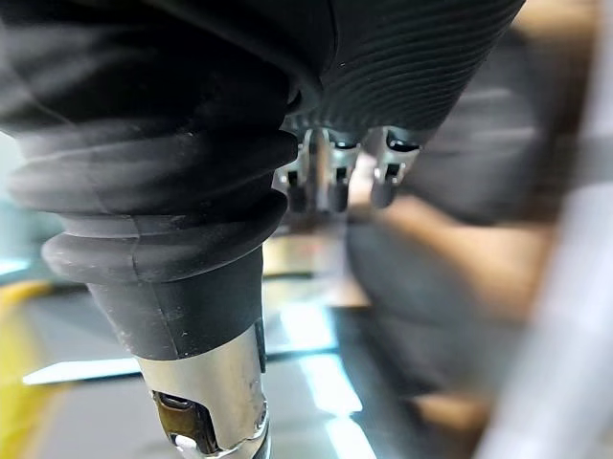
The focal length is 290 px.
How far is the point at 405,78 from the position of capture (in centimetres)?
8.2

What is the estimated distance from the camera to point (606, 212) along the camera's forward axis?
22.8 centimetres

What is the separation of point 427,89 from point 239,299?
0.083m

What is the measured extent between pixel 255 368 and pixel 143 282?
1.83 inches

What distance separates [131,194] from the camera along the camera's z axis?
51 mm

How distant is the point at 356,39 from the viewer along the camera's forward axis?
0.066 metres

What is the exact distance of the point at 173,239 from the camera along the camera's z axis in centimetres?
5.8

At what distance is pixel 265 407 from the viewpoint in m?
0.105

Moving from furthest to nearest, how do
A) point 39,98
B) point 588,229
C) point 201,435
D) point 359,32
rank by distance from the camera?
point 588,229
point 201,435
point 359,32
point 39,98

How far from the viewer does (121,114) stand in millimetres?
46

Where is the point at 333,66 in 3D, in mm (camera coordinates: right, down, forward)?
(9, -46, 76)

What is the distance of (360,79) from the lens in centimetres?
8.3

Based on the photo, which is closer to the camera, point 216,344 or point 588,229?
point 216,344

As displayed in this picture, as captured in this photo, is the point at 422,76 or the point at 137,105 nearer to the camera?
the point at 137,105

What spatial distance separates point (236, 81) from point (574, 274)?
0.334 metres

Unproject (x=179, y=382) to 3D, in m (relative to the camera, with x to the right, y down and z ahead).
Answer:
(-0.032, 0.038, 0.078)

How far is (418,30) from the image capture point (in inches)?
2.60

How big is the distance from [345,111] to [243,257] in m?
0.063

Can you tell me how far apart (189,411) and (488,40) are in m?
0.128

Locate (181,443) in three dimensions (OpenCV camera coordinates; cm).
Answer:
(-3.6, 6.3, 8.9)

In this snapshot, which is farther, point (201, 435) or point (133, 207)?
point (201, 435)

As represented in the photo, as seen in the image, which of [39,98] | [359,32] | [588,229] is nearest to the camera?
[39,98]

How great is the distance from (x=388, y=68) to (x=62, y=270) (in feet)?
0.299
